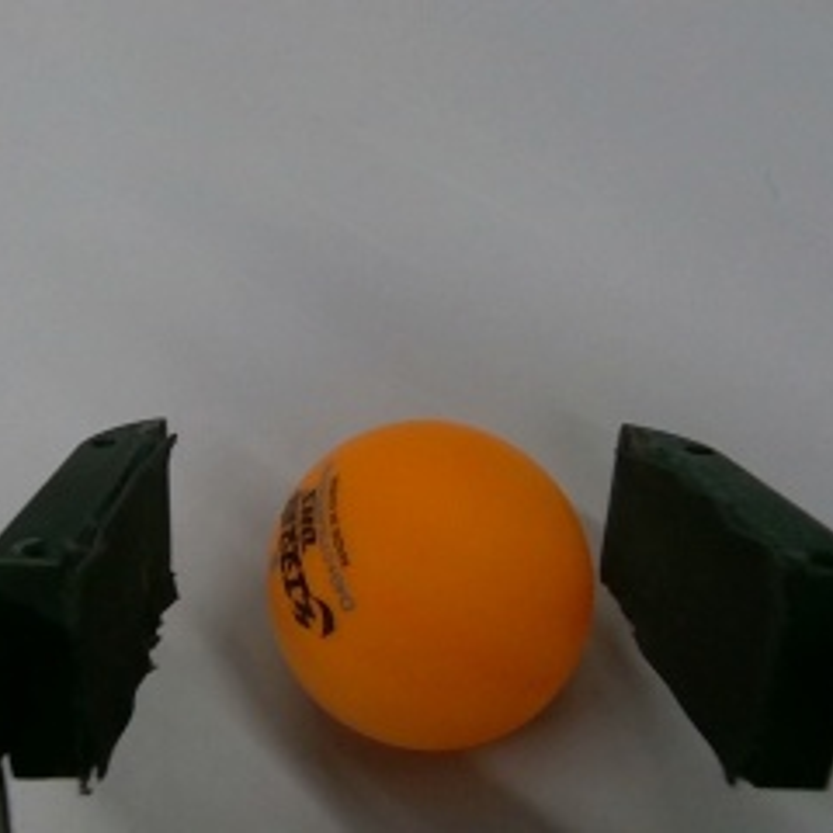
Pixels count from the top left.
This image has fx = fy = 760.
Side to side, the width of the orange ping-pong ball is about 1.4 inches.
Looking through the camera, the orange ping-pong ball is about 3.1 inches away.
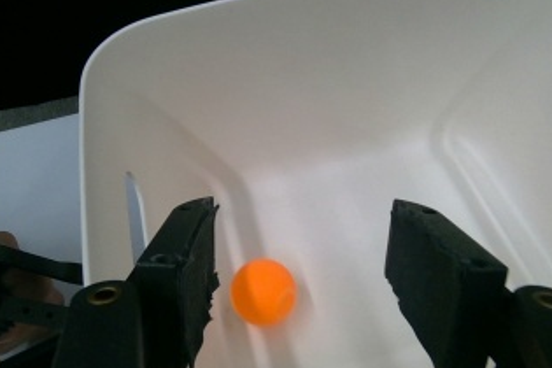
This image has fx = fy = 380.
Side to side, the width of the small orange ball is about 1.6 inches.
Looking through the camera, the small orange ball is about 9.2 inches away.
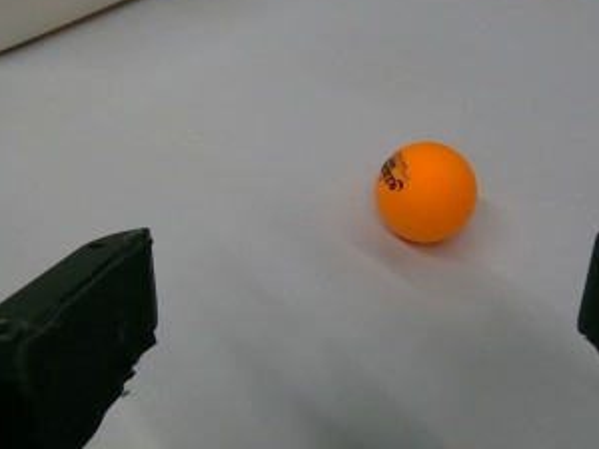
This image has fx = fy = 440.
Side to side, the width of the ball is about 1.5 inches.
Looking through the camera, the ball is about 6.2 inches away.
